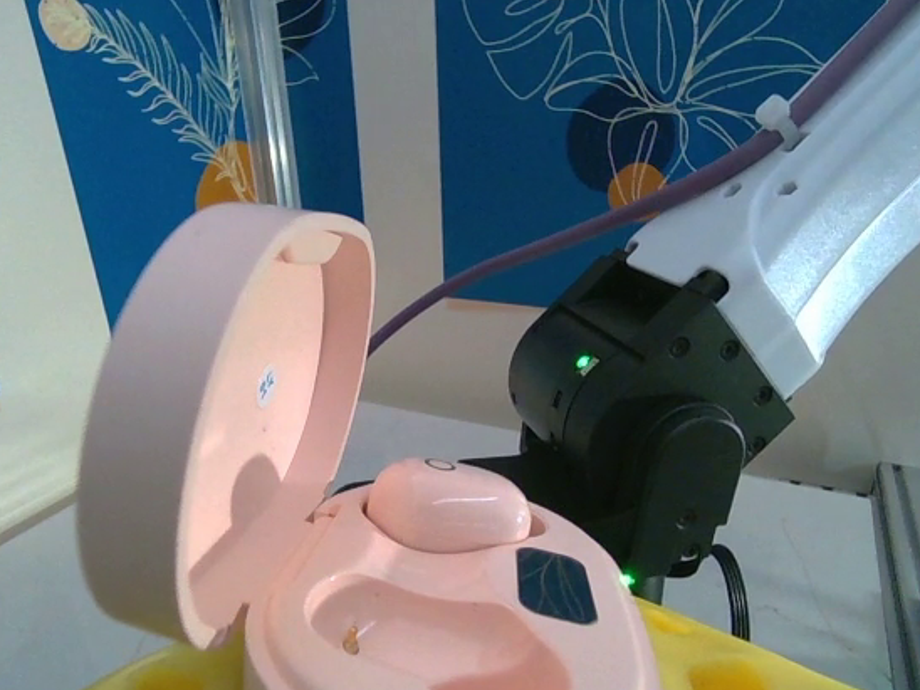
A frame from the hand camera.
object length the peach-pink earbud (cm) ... 2.2
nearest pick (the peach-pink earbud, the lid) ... lid
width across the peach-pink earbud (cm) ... 1.2
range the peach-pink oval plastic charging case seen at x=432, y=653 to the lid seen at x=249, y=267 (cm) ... 4.3
